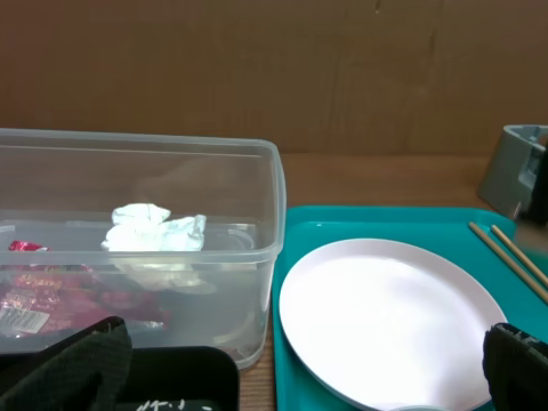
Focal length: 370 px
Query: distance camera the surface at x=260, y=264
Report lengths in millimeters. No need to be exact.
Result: 222mm
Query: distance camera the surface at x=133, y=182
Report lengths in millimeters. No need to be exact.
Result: 391mm
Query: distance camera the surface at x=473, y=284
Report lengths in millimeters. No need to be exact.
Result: 320mm
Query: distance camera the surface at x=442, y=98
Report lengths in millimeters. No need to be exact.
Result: 595mm
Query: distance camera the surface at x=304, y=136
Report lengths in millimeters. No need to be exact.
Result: 613mm
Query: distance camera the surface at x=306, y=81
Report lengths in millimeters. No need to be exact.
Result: 567mm
